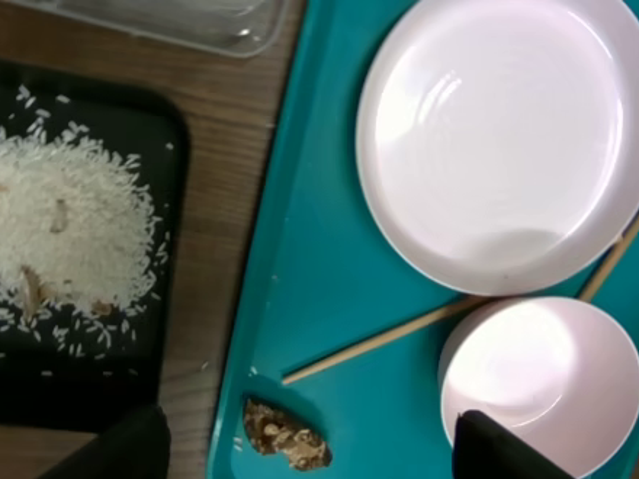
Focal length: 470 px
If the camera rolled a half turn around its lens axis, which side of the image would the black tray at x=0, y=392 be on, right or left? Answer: Right
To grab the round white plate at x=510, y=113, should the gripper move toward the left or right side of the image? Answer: Right
